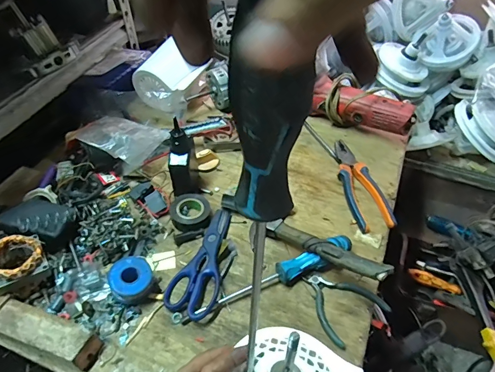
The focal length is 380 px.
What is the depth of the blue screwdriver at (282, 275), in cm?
50.7
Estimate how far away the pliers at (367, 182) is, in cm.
63.0
